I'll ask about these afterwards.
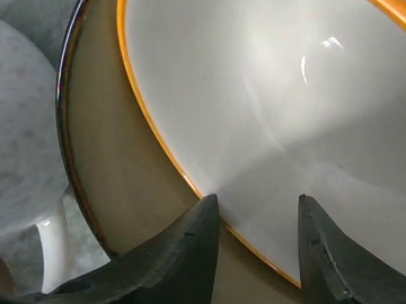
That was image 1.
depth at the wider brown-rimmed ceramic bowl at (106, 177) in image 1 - 0.145m
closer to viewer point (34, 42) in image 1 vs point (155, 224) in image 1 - point (155, 224) in image 1
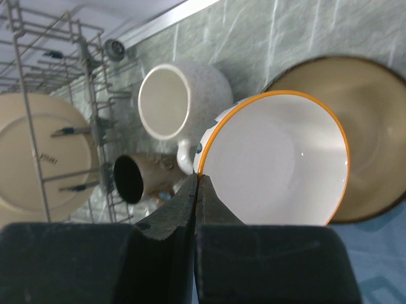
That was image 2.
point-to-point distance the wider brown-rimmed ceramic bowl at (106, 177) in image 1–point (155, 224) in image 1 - 0.022m
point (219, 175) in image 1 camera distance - 0.157m
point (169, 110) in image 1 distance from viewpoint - 0.152m
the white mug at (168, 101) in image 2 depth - 0.302m
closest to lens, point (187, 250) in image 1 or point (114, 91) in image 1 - point (187, 250) in image 1
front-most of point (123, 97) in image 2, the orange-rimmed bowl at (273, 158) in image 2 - the orange-rimmed bowl at (273, 158) in image 2
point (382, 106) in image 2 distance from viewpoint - 0.179m
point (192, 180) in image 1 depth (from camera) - 0.160m
